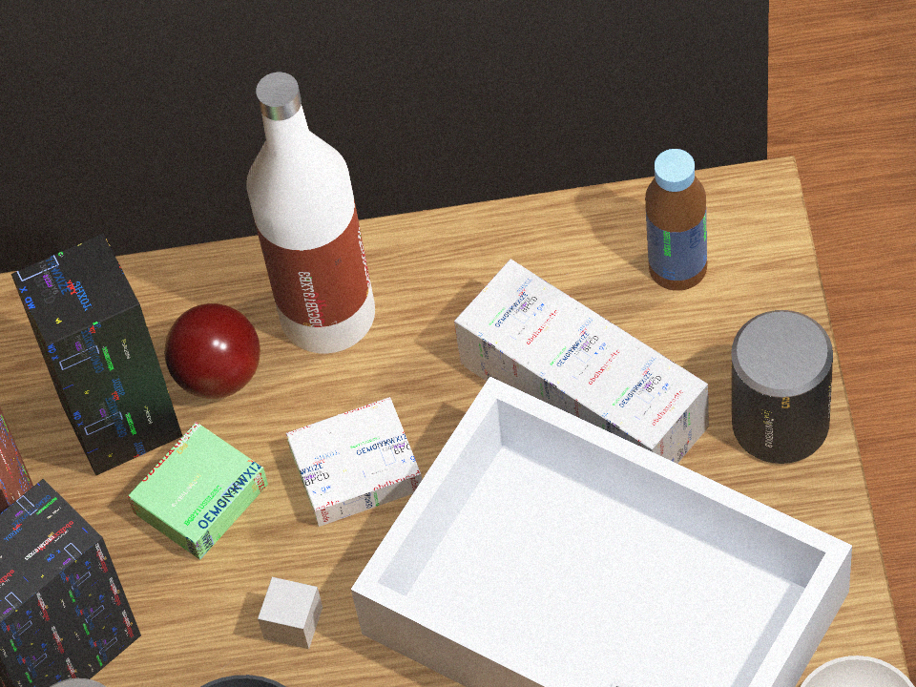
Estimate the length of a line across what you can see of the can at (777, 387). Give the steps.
True size: about 7.2 cm
Endpoints: (732, 387), (830, 387)
Apparent size = 830 - 732 = 98 px
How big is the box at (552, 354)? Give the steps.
True size: about 20.0 cm
Endpoints: (470, 302), (693, 443)
Apparent size = sqrt((693 - 470)^2 + (443 - 302)^2) = 264 px
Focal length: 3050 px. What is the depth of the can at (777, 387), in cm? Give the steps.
Distance from the camera = focal length * true size / apparent size = 3050 * 7.2 / 98 = 224.1 cm
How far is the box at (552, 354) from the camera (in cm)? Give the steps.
Distance from the camera = focal length * true size / apparent size = 3050 * 20.0 / 264 = 231.1 cm
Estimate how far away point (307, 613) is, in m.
2.231
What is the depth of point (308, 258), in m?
2.266
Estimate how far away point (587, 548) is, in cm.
227.5
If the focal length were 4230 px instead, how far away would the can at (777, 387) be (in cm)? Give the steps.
Distance from the camera = focal length * true size / apparent size = 4230 * 7.2 / 98 = 310.8 cm
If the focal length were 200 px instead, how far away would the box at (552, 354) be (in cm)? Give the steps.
Distance from the camera = focal length * true size / apparent size = 200 * 20.0 / 264 = 15.2 cm
